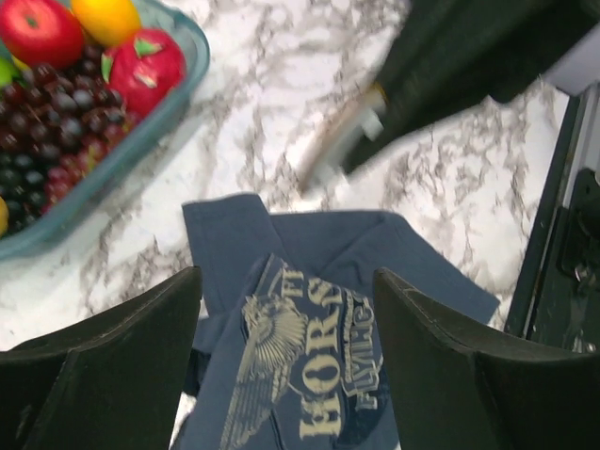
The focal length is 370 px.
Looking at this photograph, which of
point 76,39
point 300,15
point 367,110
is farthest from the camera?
point 300,15

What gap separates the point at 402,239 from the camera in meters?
0.470

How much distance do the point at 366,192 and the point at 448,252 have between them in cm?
13.4

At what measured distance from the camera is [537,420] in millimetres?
51

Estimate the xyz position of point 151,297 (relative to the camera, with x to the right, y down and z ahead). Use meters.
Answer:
(-0.045, 0.022, 0.110)

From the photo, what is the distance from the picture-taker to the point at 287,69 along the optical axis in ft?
1.825

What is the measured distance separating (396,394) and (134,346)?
0.079 metres

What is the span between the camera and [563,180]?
0.570 m

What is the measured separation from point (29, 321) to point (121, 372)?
14.67 inches

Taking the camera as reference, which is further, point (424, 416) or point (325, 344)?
point (325, 344)

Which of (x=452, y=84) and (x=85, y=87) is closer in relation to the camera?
(x=452, y=84)

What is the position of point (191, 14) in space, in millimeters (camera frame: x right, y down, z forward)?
(-167, -324, 567)

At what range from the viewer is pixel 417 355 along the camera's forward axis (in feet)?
0.307

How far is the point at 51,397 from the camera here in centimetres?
6.1

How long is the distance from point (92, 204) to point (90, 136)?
0.083 metres

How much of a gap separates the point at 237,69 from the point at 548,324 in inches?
21.67

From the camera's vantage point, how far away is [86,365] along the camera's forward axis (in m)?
0.070

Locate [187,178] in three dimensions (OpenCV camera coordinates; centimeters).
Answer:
(-13.9, -5.8, 45.9)

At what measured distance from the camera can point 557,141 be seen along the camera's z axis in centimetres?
60.0

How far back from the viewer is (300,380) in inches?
12.49

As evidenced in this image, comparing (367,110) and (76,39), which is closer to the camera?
(367,110)

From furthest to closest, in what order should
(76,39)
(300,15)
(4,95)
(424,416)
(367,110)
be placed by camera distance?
(300,15), (76,39), (4,95), (367,110), (424,416)

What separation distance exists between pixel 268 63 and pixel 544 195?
1.514ft
